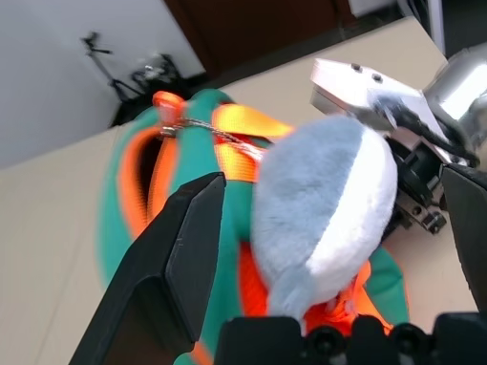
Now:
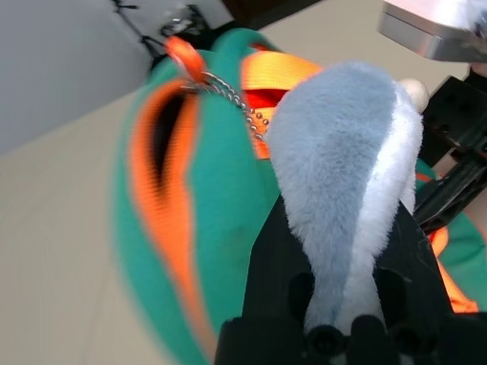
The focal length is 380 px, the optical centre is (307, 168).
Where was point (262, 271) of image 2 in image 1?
on the gripper
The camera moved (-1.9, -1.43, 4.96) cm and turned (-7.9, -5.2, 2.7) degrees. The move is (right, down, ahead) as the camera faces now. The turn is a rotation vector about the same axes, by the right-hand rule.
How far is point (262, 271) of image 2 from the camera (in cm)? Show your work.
Same point in image 1: it moves with the camera, so can't triangulate
Depth: about 8.3 cm
